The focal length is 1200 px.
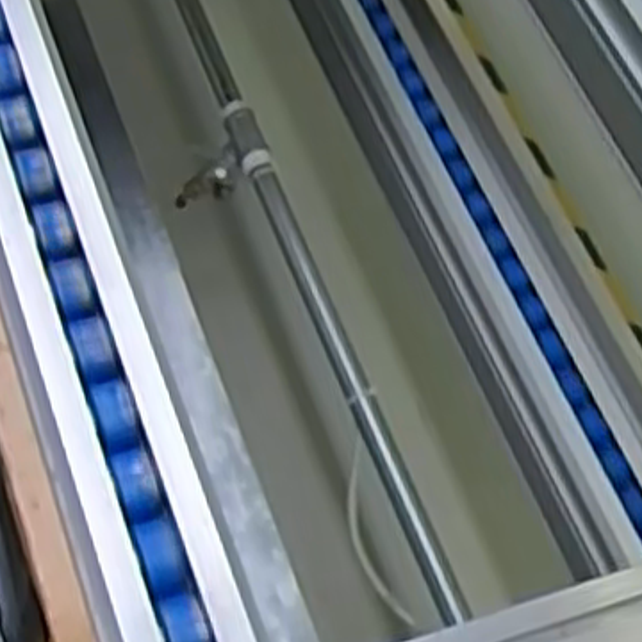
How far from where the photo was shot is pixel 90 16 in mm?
1262

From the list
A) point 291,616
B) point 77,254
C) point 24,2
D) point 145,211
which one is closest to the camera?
point 77,254

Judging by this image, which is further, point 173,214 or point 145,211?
point 173,214

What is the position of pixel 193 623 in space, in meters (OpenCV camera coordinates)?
(-0.061, 0.143, 0.564)

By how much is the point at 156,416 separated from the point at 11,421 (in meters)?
0.080

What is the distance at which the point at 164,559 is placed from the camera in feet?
1.906

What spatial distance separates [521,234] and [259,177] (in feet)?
1.904

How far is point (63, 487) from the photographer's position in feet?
1.955

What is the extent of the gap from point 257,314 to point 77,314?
798mm

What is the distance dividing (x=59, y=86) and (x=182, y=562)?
1.059ft

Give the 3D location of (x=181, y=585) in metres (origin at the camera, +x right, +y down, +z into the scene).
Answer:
(-0.068, 0.128, 0.576)

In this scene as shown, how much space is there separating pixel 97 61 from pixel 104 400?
2.530ft

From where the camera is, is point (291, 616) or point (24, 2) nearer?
point (24, 2)

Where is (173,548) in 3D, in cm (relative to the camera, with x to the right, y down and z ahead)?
(-7.2, 11.1, 58.4)

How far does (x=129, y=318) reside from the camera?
2.108ft

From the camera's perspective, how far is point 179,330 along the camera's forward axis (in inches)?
42.91

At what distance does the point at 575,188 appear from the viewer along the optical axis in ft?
6.414

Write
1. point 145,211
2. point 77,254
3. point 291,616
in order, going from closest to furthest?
point 77,254, point 291,616, point 145,211

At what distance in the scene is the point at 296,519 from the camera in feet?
4.822

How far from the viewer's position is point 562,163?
1978 mm

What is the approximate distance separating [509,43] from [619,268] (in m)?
0.438

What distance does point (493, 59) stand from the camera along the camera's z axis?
6.664 ft

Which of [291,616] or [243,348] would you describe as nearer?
[291,616]
